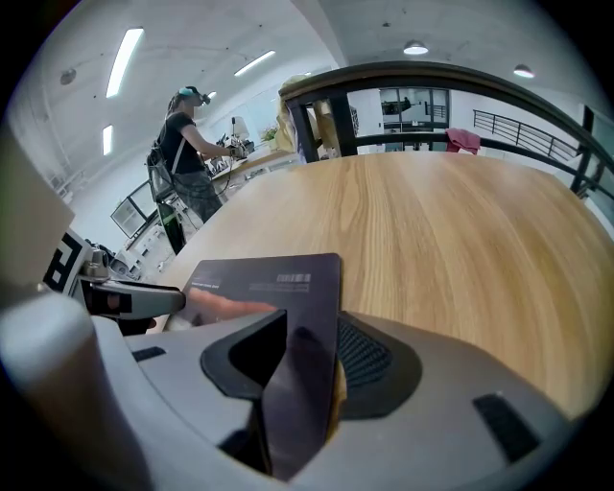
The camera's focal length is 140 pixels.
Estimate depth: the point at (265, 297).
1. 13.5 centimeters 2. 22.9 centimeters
1.
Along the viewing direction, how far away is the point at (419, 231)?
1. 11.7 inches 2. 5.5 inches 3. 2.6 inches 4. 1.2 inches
2.
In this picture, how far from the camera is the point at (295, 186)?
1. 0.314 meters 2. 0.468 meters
1.
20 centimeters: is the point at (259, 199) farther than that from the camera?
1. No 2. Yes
2.
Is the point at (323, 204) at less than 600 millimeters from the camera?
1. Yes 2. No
1.
